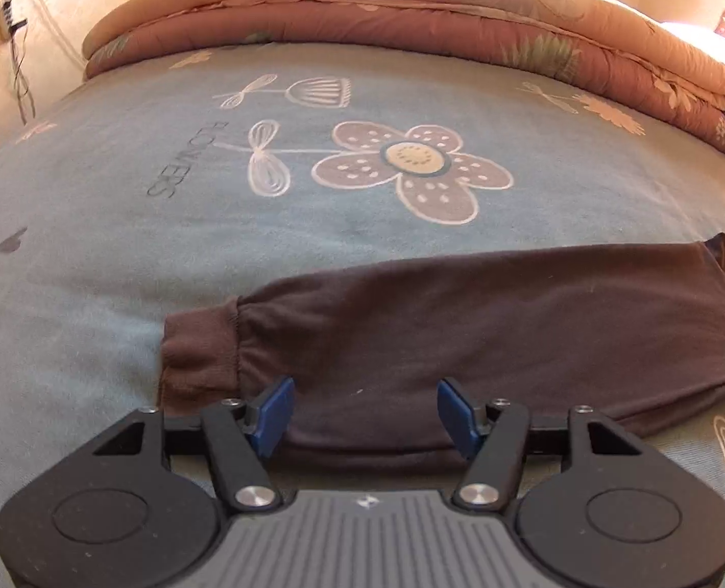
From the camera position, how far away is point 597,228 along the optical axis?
281mm

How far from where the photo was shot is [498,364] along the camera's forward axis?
18.7 cm

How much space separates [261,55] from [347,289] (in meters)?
0.568

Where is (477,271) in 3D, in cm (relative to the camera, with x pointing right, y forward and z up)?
(6.9, 22.3, 1.4)

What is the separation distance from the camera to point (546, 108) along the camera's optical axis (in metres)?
0.463

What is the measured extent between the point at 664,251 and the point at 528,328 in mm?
184

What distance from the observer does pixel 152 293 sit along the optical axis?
8.30 inches

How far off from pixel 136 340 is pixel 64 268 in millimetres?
112

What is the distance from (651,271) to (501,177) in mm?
157

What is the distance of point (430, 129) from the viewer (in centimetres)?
36.9

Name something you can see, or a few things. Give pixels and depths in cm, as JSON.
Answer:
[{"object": "ribbed cuff", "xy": [196, 354], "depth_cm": 17.2}, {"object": "blue flowered bed sheet", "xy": [117, 205], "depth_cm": 26.8}, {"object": "folded pink quilt", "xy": [421, 17], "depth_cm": 57.4}]

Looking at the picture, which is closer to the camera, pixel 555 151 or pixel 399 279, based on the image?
pixel 399 279

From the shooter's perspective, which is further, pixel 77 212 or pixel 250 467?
pixel 77 212

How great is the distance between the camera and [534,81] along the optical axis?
1.854ft

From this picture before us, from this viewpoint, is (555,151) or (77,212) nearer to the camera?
(77,212)

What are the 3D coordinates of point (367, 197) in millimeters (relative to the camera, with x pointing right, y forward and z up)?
(4, 283, 73)

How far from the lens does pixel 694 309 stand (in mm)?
216

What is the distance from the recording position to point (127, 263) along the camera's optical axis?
0.226 meters
